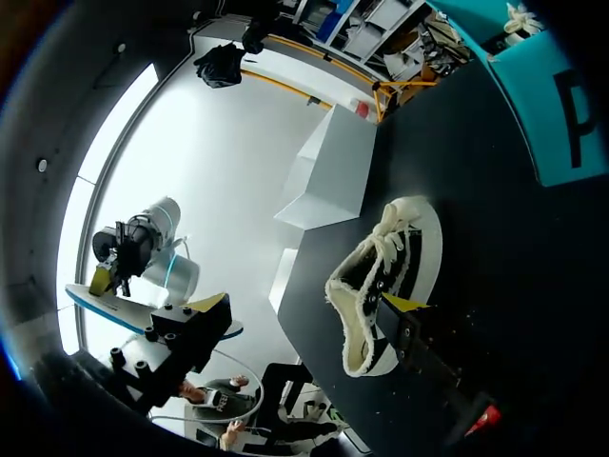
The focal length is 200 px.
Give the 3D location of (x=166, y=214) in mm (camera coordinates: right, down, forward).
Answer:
(-320, -28, 382)

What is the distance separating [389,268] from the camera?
0.205 metres

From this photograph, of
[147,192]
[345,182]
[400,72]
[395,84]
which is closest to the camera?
[345,182]

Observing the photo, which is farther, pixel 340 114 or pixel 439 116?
pixel 340 114

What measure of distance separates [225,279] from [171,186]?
0.893 meters

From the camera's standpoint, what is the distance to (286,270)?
134.5cm

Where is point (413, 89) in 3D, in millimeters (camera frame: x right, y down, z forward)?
(1089, -1395, 1452)

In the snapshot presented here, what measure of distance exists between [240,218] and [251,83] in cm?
143.8

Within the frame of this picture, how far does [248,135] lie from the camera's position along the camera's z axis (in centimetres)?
158.6

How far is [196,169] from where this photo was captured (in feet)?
4.710

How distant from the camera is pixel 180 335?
6.1 cm

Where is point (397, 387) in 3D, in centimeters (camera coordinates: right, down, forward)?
(11.9, 20.8, 17.6)

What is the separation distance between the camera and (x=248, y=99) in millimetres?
1619

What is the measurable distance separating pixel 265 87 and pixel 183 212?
1482mm

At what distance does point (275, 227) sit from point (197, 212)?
25.63 inches

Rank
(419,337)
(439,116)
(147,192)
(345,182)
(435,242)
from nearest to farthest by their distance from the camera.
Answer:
(419,337), (435,242), (439,116), (345,182), (147,192)

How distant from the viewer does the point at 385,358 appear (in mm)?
194

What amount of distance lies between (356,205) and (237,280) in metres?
1.321

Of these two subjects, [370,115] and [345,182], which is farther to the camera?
[370,115]

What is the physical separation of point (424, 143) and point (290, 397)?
2.204 metres

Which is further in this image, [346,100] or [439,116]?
[346,100]

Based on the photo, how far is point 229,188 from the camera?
1.517 m

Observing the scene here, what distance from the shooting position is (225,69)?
0.978 metres
